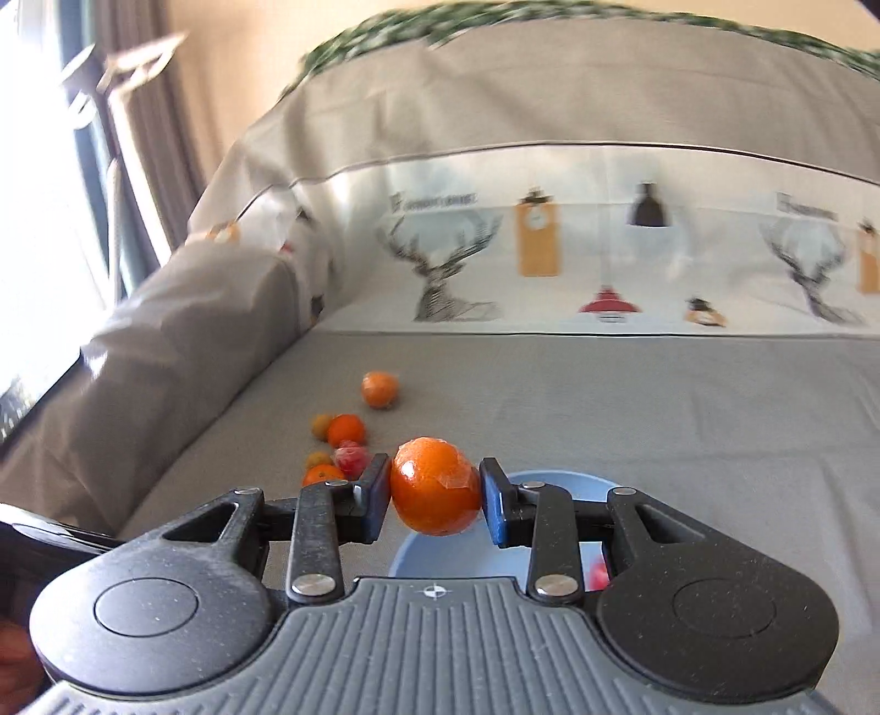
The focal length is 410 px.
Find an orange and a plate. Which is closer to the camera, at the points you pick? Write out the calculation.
Orange: pixel (435, 485), depth: about 12.6 cm
Plate: pixel (468, 554), depth: about 27.1 cm
Comparison: 12.6 < 27.1
Closer: orange
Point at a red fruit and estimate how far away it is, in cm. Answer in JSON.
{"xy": [356, 452], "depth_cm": 34.9}
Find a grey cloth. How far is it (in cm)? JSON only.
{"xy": [218, 314], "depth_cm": 42.0}
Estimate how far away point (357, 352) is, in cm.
53.6
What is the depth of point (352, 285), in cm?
65.7
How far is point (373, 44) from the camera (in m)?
0.535
